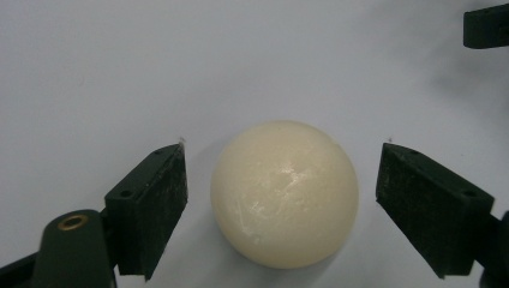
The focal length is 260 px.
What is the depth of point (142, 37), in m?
0.204
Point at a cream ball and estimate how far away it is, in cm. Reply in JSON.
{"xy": [285, 191], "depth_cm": 10.7}
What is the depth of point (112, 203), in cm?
6.5
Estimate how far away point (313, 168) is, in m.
0.112
